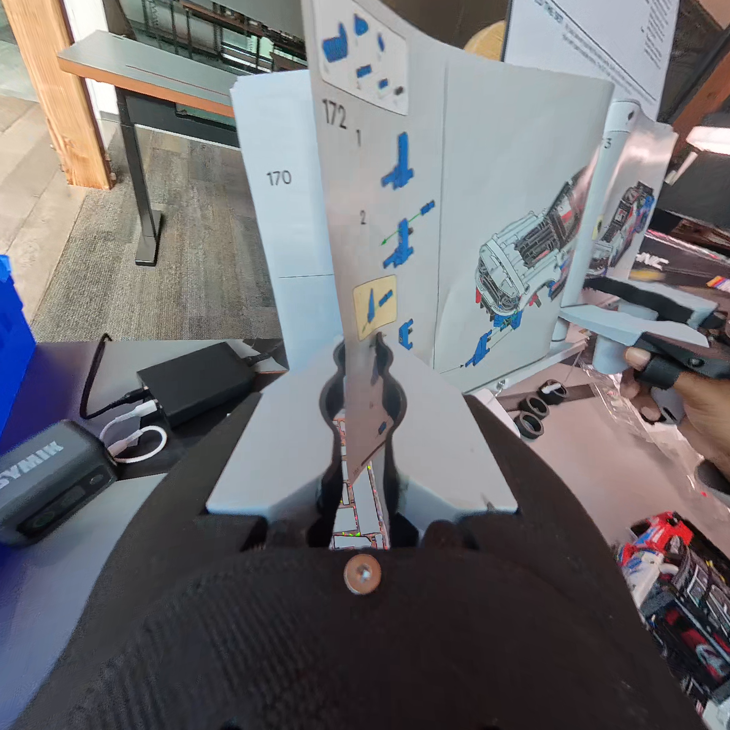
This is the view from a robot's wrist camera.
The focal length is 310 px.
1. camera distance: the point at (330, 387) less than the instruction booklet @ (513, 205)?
yes
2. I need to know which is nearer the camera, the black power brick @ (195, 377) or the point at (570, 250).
Pretty sure it's the point at (570, 250).
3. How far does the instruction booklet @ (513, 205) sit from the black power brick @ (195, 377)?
Just about 0.337 metres.
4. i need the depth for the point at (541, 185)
Estimated at 0.198 metres.
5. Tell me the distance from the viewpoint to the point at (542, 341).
Approximately 0.283 metres.
